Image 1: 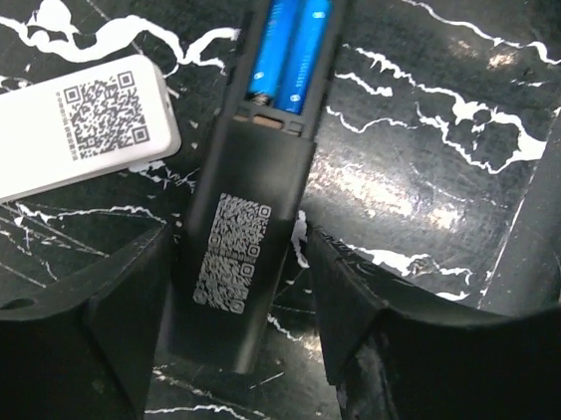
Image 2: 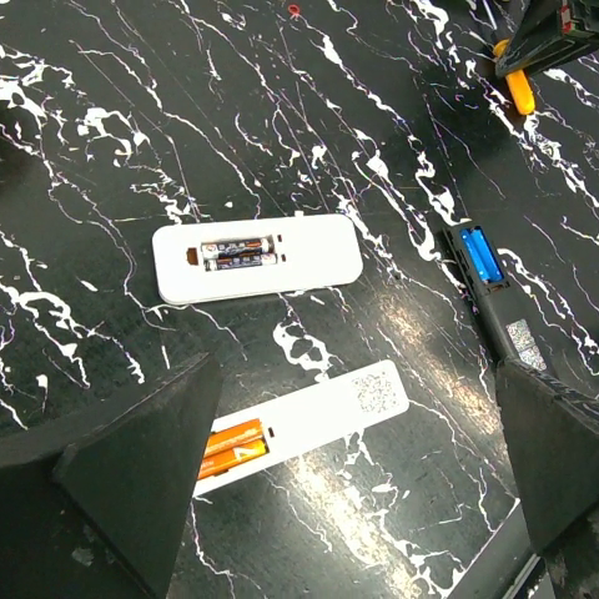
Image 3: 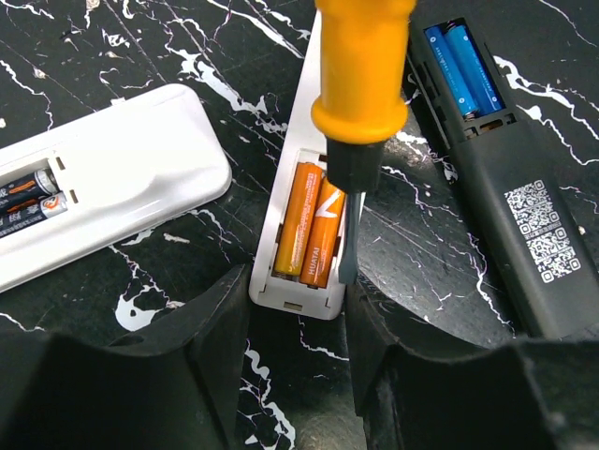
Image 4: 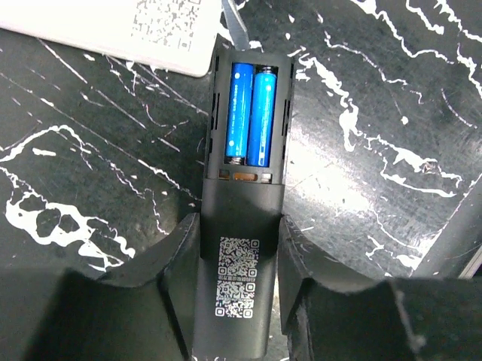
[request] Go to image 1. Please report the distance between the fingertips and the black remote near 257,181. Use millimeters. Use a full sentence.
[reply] From the end effector fingertips to the black remote near 257,181 it is 24 millimetres.
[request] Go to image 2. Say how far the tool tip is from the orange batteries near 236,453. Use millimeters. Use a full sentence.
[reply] The orange batteries near 236,453 sit 154 millimetres from the gripper's fingertips.
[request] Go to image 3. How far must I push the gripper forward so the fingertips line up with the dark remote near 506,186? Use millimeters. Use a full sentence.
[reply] The forward offset of the dark remote near 506,186 from the gripper's fingertips along the approach axis is 31 millimetres.
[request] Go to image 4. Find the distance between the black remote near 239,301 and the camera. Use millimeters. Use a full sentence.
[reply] Seen from the camera, the black remote near 239,301 lies at a depth of 132 millimetres.
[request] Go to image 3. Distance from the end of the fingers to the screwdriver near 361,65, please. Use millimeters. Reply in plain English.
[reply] Straight-line range from the fingertips to the screwdriver near 361,65: 98 millimetres.
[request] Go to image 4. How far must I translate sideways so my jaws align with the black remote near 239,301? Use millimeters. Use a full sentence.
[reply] For the fingers to line up with the black remote near 239,301, the hand should shift 1 millimetre right.
